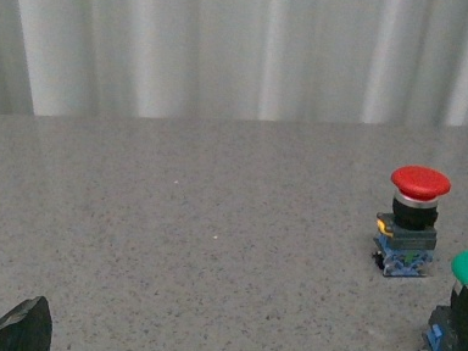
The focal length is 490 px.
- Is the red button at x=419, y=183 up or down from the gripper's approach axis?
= down
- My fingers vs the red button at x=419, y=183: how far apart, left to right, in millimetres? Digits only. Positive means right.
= 141
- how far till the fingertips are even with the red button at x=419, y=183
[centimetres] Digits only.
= 21.2
